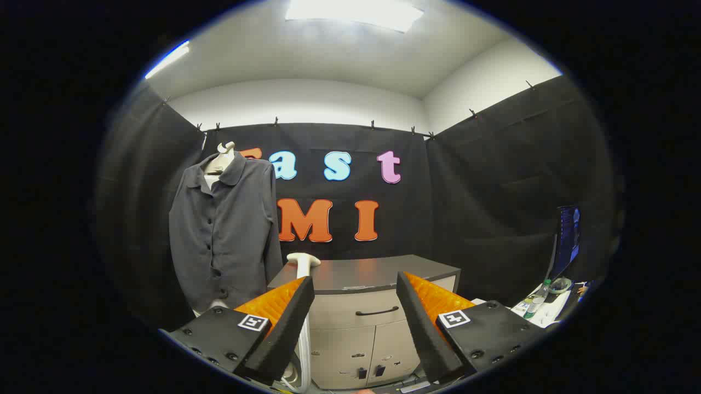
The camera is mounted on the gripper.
How far does the spot at 414,206 lie from the point of view of this shot? 139 cm.
How far does the pale mannequin torso at pixel 222,158 lie from the point of view of this shot? 53 cm.
How far does the spot at 228,245 lie from the point of view of this shot? 44 cm.
